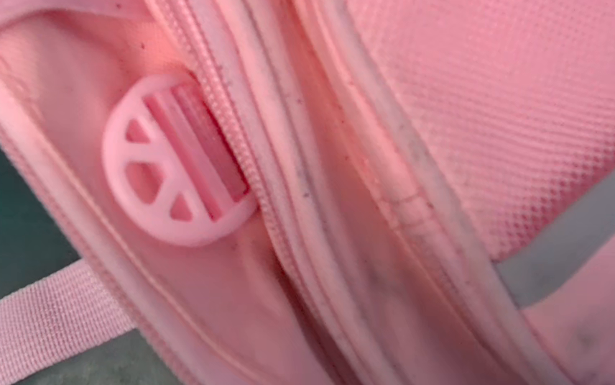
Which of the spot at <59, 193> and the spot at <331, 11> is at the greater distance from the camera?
The spot at <331, 11>
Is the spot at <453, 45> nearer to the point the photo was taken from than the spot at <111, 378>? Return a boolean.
True
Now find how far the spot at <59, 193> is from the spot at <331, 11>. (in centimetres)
6.1 cm
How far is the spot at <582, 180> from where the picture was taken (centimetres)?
10.9 cm
